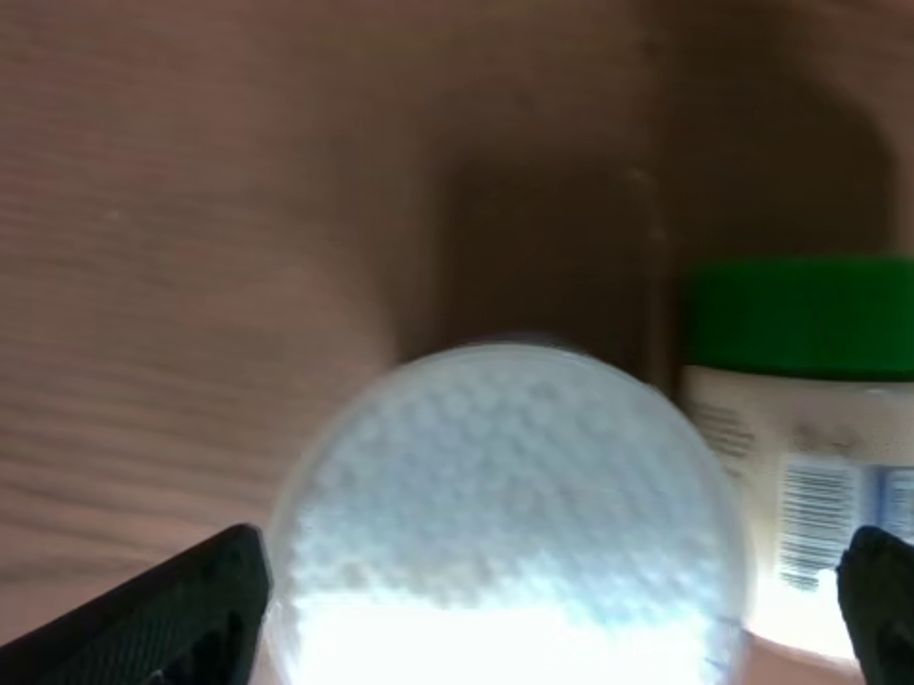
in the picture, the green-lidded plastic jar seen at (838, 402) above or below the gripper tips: Above.
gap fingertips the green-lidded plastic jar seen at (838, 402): 7 cm.
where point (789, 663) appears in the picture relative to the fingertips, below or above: Below.
